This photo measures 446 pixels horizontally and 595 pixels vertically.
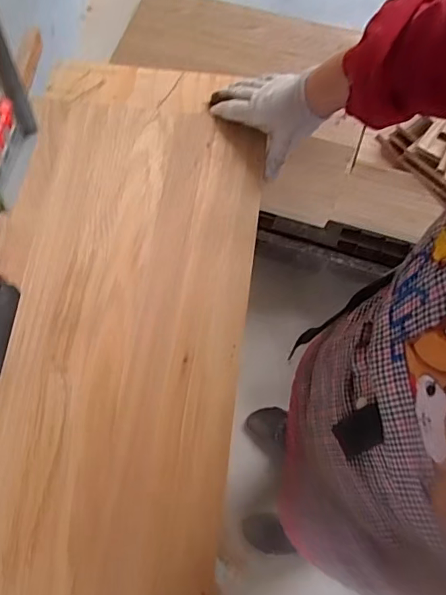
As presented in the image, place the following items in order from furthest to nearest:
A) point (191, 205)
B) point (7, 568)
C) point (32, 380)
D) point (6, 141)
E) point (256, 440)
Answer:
point (256, 440), point (191, 205), point (32, 380), point (7, 568), point (6, 141)

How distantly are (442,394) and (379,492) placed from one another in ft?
0.484

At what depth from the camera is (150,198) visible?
23.17 inches

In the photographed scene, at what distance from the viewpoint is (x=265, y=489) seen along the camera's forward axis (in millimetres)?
1198

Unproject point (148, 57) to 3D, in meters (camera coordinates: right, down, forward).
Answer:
(-0.189, -0.573, 1.175)

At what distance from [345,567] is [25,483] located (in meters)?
0.383

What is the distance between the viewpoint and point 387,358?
328 millimetres

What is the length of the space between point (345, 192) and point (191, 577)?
1.049 meters

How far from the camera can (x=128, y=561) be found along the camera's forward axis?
41.3 centimetres

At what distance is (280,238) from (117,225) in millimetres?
846

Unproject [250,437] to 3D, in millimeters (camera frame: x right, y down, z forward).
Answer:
(73, 391, 1232)

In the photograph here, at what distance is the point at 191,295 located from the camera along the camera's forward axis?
53.1cm

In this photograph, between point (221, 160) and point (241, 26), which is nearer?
point (221, 160)

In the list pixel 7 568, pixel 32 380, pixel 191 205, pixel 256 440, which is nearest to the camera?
pixel 7 568

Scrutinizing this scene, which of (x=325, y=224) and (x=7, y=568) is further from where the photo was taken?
(x=325, y=224)

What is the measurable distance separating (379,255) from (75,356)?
1.060 metres

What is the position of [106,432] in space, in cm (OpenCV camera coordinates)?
(-12.6, 14.7, 46.6)

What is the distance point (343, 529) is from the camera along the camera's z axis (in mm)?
480

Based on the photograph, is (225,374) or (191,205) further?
(191,205)

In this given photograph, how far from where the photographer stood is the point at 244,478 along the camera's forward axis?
3.989 feet

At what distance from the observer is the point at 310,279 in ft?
4.799

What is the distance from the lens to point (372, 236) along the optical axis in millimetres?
1373

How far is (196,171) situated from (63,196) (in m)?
0.173
